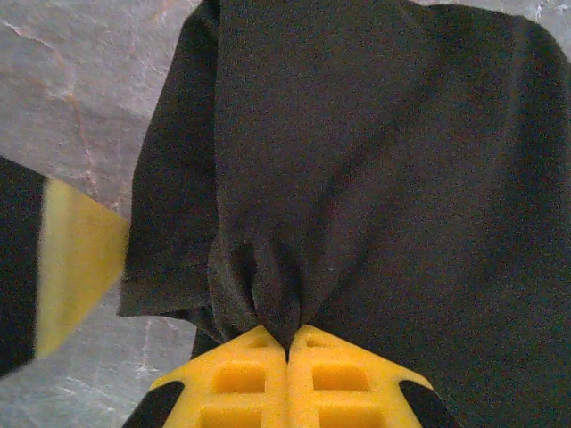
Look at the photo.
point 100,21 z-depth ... 15.1 cm
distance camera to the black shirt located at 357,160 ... 13.2 cm
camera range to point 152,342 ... 13.9 cm
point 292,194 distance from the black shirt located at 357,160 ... 3.0 cm
